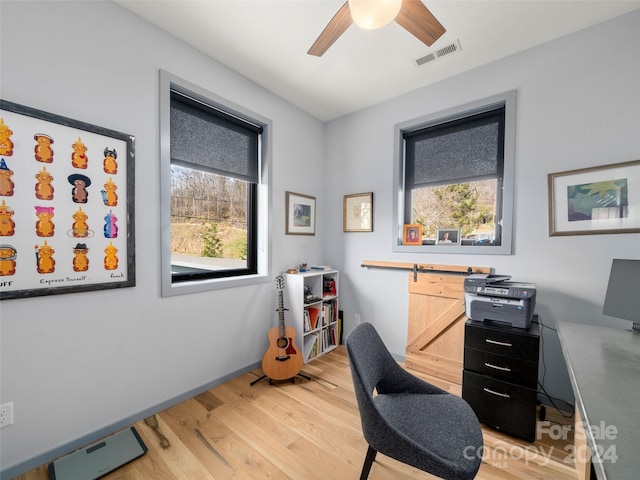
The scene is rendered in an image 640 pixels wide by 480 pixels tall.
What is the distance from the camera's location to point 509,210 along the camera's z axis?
2168mm

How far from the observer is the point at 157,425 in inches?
69.8

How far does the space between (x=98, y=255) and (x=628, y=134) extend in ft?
11.6

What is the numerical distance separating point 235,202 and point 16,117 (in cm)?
145

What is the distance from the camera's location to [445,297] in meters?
2.38

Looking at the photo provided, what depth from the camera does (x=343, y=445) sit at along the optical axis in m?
1.63

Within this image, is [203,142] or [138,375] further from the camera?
[203,142]

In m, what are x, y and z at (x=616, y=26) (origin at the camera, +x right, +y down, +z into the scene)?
(2.01, -1.45, 1.77)

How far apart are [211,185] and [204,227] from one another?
0.39 meters

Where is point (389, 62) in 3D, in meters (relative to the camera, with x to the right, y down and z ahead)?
(0.59, -1.51, 2.22)

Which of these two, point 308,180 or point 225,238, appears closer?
point 225,238

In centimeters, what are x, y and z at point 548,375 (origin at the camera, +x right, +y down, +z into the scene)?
(174, 103, 199)

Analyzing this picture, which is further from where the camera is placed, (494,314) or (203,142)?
(203,142)

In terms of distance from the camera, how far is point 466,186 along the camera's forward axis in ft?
8.25

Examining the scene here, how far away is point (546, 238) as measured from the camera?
2.02 metres

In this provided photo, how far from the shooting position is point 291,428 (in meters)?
1.77

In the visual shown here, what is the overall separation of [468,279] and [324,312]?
152 cm

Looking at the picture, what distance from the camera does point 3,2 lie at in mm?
1326

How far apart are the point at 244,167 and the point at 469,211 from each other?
222 cm

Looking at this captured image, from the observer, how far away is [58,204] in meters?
1.48

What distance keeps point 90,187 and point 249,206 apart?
129cm
